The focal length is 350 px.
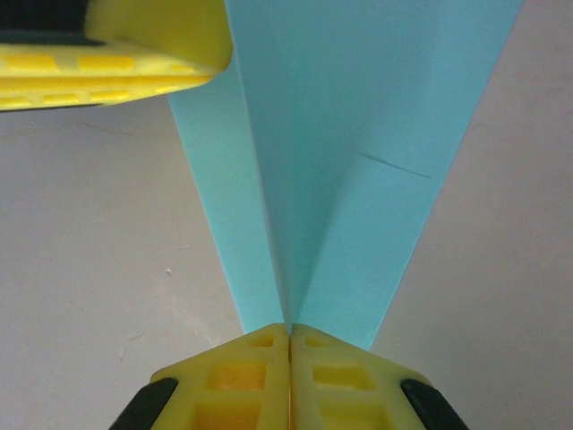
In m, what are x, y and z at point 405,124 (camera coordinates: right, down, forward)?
(0.036, -0.027, 0.104)

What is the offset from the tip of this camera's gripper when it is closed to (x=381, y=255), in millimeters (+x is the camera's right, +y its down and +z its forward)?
(27, -22, 10)

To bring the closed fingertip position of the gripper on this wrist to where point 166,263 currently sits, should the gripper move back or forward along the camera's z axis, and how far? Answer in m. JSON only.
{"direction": "forward", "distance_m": 0.029}

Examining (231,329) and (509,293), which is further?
(231,329)

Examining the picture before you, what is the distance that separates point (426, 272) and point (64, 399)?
13.8cm

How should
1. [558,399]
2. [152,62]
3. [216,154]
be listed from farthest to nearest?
[216,154] > [558,399] > [152,62]

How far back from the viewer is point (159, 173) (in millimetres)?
126

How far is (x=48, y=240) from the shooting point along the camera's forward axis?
0.138 m

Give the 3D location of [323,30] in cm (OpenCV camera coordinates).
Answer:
(1.3, -5.9, 11.3)

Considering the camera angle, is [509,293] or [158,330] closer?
[509,293]

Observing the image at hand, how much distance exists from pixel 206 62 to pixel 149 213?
0.070m

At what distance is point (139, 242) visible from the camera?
0.127m

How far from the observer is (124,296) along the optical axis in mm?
127

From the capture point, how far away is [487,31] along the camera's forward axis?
3.92 inches

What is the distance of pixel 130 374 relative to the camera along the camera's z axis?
0.124 metres

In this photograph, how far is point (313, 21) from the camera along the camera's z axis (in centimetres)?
11.4

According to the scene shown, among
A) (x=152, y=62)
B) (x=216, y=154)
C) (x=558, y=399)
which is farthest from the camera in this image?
(x=216, y=154)

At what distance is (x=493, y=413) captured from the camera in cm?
9.3

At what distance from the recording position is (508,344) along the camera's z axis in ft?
0.307

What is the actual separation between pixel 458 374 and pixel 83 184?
0.143m

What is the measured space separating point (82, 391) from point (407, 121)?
0.484 feet

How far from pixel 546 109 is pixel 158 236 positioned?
4.92 inches

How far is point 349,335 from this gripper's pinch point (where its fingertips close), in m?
0.021

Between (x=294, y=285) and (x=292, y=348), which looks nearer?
(x=292, y=348)

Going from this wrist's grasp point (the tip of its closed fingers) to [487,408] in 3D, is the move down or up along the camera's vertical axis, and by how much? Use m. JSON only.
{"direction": "down", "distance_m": 0.018}

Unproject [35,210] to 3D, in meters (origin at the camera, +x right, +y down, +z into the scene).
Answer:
(-0.101, -0.002, 0.141)

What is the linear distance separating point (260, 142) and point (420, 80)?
0.171ft
